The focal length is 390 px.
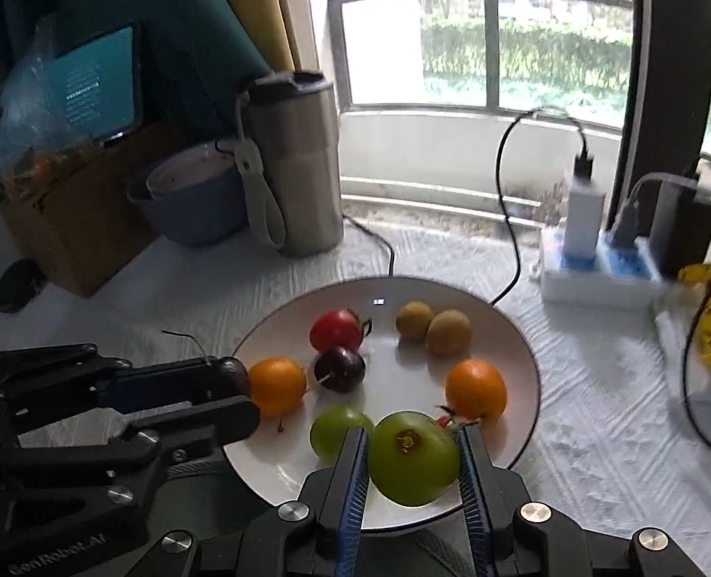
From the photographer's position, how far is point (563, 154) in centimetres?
143.0

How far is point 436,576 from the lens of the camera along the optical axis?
0.451 feet

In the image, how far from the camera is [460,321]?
0.230m

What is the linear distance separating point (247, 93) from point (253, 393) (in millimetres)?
224

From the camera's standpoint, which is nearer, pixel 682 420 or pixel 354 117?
pixel 682 420

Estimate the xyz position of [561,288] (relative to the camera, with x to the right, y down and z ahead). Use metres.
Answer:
(0.150, -0.003, 0.260)

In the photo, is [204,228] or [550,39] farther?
[550,39]

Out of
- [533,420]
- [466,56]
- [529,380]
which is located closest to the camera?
[533,420]

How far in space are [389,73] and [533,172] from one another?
0.852 meters

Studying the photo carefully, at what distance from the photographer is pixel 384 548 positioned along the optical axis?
153 millimetres

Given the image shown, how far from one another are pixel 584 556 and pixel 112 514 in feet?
0.365

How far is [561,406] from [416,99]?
6.123 ft

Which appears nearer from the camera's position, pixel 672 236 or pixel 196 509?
pixel 196 509

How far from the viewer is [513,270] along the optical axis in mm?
306

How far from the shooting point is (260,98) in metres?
0.276

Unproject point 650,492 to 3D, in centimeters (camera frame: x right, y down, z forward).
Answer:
(15.0, 10.3, 13.9)

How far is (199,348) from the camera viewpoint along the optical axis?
29.0cm

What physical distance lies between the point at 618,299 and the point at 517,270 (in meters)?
0.086

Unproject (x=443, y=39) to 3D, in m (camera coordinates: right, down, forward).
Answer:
(0.349, -1.155, 1.514)

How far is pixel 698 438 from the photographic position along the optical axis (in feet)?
0.494

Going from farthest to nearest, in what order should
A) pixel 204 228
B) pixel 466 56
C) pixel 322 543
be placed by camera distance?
pixel 466 56, pixel 204 228, pixel 322 543

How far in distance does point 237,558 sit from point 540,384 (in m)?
0.165

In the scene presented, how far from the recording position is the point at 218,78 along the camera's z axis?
326 millimetres
